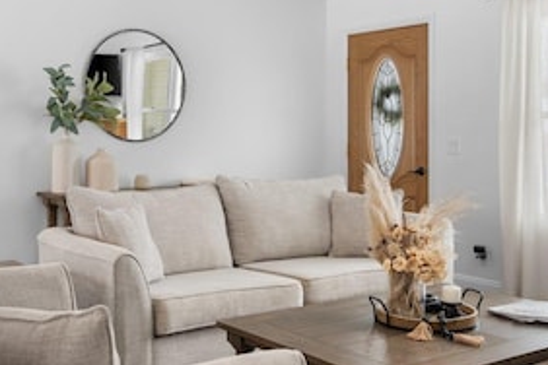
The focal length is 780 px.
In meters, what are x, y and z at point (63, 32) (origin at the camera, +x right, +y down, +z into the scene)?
(-1.42, -1.02, 5.16)

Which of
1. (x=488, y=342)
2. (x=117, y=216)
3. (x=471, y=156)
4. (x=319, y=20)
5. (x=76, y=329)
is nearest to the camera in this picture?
(x=76, y=329)

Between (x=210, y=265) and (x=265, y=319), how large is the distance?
119cm

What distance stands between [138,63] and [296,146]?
1.51m

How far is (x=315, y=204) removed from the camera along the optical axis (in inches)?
183

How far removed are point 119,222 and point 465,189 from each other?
2648 mm

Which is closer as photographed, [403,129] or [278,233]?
[278,233]

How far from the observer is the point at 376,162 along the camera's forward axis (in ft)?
20.0

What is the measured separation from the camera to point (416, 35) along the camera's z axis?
5663 mm

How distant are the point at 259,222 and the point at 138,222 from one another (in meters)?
0.85

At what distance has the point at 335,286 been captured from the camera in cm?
401

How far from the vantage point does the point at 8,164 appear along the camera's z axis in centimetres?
499

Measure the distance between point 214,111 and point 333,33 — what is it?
50.2 inches

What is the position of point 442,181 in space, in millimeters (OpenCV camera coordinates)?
(1186, -12, 5530)

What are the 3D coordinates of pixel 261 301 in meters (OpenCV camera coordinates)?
(-0.06, 0.56, 3.74)

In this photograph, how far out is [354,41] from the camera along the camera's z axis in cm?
618

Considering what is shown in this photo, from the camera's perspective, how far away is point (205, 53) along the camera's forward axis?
19.0 ft

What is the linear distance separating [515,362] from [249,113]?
3.76 meters

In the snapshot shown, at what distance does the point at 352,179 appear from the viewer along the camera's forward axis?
6.20 meters

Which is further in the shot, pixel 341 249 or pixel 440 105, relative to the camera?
pixel 440 105

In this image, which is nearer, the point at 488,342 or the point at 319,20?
the point at 488,342

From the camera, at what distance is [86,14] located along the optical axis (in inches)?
207

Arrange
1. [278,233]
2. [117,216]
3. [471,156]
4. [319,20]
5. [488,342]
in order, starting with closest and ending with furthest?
[488,342] < [117,216] < [278,233] < [471,156] < [319,20]
